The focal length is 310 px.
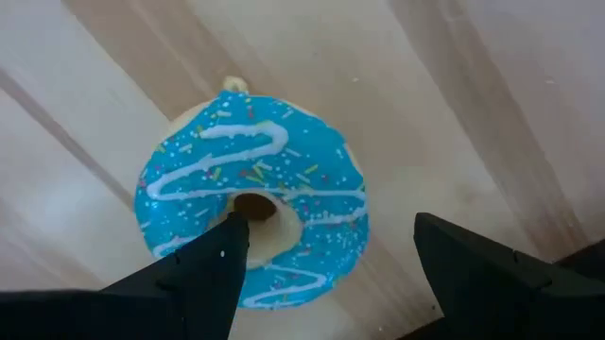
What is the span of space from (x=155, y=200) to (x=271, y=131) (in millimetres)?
42

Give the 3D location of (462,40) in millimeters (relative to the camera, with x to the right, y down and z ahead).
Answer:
(53, -44, 103)

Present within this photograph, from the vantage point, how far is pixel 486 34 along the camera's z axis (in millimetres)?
102

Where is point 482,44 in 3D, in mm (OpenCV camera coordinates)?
(60, -42, 103)

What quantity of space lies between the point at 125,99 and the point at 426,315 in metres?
0.162

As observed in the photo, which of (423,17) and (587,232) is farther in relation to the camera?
(587,232)

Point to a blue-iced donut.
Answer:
[255, 208]

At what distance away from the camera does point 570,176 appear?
0.119 metres

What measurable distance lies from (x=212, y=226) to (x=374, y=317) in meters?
0.098

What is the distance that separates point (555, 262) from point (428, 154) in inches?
3.09

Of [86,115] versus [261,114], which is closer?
[261,114]

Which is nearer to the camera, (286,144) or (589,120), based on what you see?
(286,144)

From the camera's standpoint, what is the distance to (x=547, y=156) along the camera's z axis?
0.116 m

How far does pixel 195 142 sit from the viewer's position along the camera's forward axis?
0.286 ft

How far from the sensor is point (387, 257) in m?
0.136

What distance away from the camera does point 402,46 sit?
105 mm

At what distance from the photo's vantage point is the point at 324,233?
0.096 m

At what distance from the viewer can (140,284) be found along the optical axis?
2.37 inches
